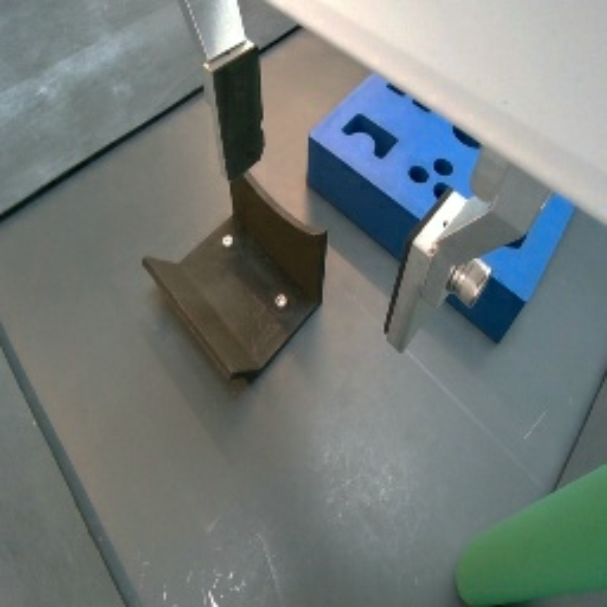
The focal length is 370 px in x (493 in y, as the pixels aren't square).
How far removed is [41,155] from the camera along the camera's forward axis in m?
0.402

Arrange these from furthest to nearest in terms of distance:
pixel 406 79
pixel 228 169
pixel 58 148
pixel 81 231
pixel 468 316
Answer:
pixel 58 148
pixel 81 231
pixel 468 316
pixel 228 169
pixel 406 79

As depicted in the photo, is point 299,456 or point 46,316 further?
point 46,316

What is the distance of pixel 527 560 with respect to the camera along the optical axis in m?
0.177

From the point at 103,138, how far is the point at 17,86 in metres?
0.085

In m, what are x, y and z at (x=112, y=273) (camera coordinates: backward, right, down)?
(-0.360, -0.180, -0.022)

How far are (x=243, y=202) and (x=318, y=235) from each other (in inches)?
4.07

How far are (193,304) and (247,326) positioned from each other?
0.049 meters

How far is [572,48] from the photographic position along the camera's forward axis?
58mm

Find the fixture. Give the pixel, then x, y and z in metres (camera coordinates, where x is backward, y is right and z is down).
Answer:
[238, 290], at (-0.343, -0.054, -0.009)

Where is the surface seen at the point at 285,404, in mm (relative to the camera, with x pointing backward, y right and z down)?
(-304, -9, 62)

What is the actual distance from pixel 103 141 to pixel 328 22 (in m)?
0.425

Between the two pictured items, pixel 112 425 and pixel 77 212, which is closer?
pixel 112 425

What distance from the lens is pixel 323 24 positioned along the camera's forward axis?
0.297 ft

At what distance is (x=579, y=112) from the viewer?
6.0cm

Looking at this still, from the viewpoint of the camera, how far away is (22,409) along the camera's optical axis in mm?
286

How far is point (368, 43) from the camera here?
0.084 metres

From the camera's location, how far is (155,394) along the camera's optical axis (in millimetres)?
307
